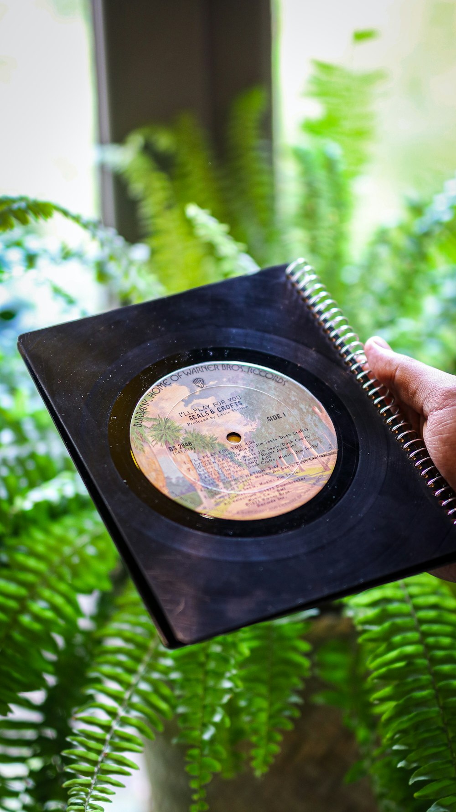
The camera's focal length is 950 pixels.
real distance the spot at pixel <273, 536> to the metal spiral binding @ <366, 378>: 4.4 inches.
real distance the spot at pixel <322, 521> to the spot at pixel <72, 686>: 8.7 inches.
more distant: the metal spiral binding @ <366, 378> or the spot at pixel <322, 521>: The metal spiral binding @ <366, 378>.
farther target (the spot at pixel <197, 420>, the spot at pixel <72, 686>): The spot at pixel <72, 686>.
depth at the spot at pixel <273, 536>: 16.1 inches.
